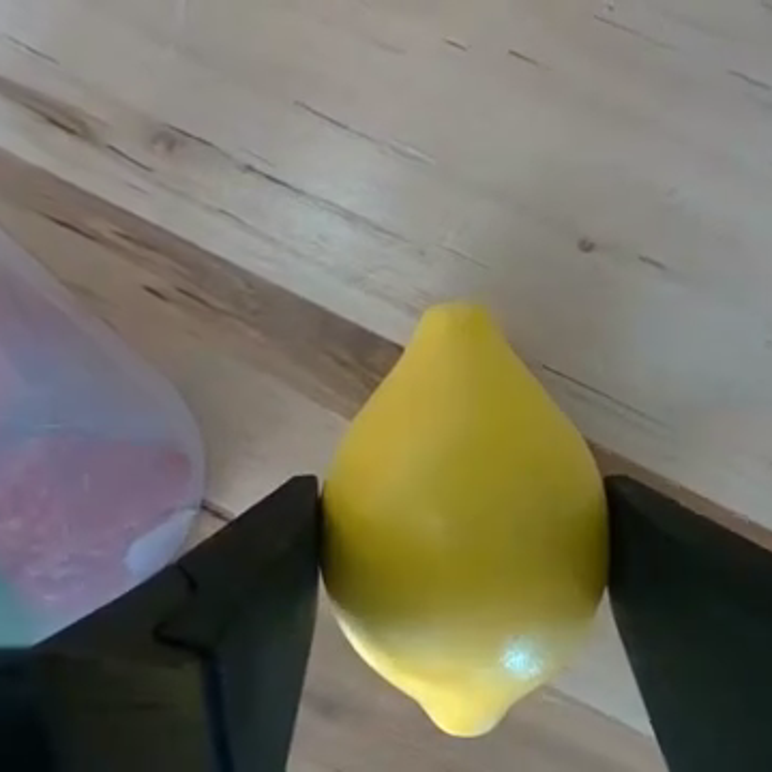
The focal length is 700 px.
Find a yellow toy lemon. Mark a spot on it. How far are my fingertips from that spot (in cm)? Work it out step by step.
Where the fingertips would meet: pixel (475, 513), depth ≈ 11.0 cm
Yellow toy lemon: pixel (464, 500), depth ≈ 9.1 cm
Ahead = object depth − fingertip depth = 9.1 − 11.0 = -1.9 cm
Right of the fingertips ≈ -0.3 cm
Down from the fingertips ≈ -0.5 cm
Total distance = √(ahead² + right² + down²) = √((-1.9)² + (-0.3)² + (-0.5)²) = 2.0 cm
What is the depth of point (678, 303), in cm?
12.0
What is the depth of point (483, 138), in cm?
12.4
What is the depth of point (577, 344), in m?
0.124
